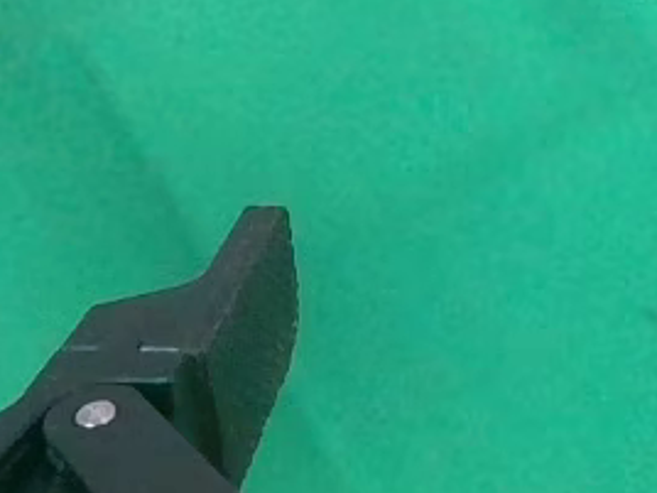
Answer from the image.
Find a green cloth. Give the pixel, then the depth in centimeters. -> x=140, y=50, 73.4 cm
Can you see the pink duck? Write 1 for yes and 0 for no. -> 0
